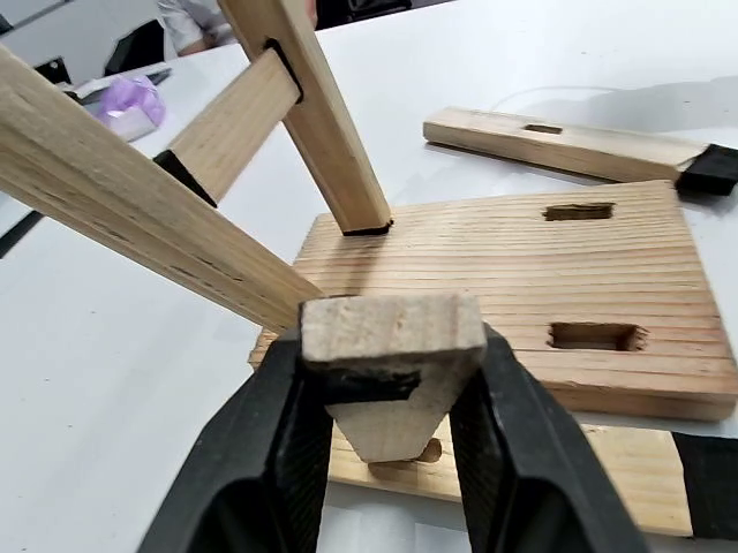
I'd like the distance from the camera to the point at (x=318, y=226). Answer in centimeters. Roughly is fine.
About 26 centimeters.
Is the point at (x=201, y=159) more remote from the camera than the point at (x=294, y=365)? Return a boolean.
True
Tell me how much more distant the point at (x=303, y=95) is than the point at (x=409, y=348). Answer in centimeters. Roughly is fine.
About 13 centimeters.
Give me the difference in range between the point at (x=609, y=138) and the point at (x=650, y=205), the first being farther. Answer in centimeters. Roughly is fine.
About 5 centimeters.
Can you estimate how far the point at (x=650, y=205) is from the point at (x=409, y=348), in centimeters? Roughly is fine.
About 19 centimeters.
